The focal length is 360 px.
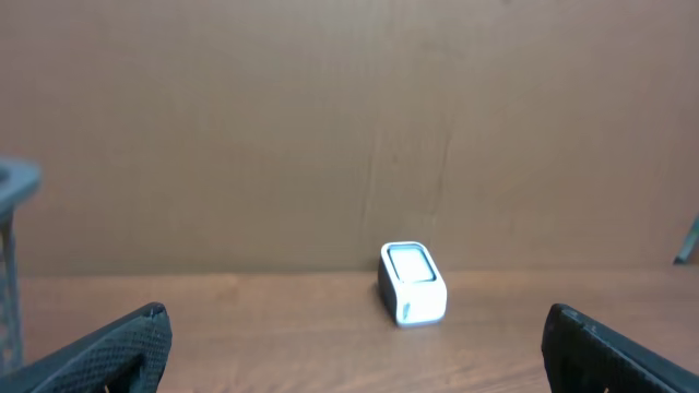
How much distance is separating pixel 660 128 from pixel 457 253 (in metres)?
0.501

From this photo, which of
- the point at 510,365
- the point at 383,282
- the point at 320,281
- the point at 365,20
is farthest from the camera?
the point at 320,281

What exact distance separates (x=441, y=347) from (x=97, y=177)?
0.621 metres

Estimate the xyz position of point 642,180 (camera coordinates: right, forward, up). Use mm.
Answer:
(647, 778, 38)

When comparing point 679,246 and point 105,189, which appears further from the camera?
point 679,246

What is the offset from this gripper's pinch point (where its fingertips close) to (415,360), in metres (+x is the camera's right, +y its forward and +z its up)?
(0.094, 0.415, -0.202)

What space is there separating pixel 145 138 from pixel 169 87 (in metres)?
0.093

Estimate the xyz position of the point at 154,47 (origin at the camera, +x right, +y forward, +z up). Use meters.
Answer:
(-0.298, 0.534, 0.228)

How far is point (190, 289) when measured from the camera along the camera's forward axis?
609 millimetres

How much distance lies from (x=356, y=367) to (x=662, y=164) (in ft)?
2.610

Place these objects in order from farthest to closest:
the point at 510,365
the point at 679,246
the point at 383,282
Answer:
the point at 679,246 > the point at 383,282 > the point at 510,365

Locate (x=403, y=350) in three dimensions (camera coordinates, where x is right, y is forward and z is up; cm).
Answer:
(7.8, 52.6, -22.8)

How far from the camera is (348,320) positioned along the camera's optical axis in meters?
0.577

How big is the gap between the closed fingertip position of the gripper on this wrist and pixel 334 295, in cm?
56.0

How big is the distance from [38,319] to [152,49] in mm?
431

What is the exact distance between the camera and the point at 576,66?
657 mm

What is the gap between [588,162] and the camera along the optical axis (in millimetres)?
735

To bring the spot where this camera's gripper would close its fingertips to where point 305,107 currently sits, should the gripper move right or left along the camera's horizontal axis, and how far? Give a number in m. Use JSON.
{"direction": "left", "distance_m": 0.076}

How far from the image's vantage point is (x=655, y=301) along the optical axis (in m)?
0.721

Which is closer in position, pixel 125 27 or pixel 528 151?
pixel 125 27

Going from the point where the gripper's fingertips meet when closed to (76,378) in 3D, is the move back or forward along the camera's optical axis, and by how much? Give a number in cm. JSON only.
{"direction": "back", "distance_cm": 2.9}

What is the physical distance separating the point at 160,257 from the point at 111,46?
1.175ft

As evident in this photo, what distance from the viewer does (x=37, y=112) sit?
0.540 meters

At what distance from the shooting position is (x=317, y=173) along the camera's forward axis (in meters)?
0.643

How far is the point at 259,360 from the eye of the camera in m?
0.482

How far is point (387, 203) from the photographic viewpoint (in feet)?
2.254

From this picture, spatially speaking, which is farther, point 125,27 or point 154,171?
point 154,171
